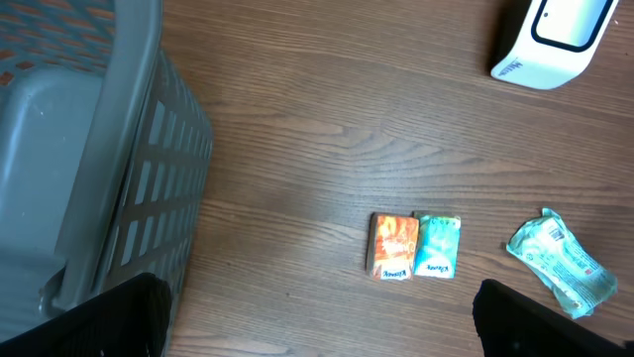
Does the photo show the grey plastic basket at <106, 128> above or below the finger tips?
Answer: above
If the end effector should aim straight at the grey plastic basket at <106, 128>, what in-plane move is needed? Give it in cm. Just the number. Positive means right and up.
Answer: -7.6, 3.8
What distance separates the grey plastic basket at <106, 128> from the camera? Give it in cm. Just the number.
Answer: 11.5
